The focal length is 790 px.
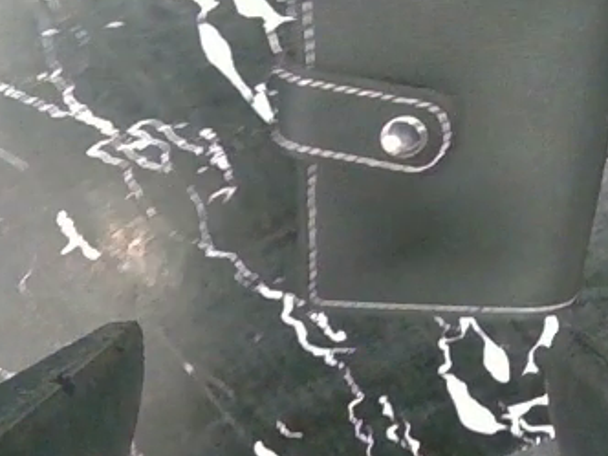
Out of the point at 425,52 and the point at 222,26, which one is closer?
the point at 425,52

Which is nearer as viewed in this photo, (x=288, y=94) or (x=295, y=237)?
(x=288, y=94)

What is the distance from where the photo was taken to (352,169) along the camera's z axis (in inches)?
7.48

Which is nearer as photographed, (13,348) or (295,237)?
(295,237)

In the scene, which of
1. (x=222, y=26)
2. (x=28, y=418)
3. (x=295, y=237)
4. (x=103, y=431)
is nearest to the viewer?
(x=28, y=418)

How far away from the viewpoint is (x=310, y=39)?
17.8 centimetres

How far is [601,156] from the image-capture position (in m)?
0.190

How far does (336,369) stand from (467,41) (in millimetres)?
109

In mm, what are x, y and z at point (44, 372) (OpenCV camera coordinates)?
(-39, 22, 121)

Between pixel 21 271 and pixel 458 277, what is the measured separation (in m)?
0.125

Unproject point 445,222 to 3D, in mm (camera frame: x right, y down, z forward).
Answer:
(35, -1, 195)

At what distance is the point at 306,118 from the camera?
0.604 feet

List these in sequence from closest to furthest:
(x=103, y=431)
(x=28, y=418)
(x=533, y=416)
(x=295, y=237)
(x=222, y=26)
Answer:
(x=28, y=418), (x=103, y=431), (x=222, y=26), (x=295, y=237), (x=533, y=416)

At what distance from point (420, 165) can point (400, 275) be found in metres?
0.033

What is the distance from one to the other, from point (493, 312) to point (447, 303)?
0.013 m

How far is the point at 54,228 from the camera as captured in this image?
0.226 m

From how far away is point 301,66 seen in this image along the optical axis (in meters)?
0.182

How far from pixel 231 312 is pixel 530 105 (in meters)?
0.105

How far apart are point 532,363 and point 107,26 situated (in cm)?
15.2

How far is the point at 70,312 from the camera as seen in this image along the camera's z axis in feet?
0.780

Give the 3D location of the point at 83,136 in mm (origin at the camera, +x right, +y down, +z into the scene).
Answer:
(-58, -24, 213)

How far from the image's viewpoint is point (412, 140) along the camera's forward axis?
18.1 cm

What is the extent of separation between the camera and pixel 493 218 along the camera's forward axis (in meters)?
0.194
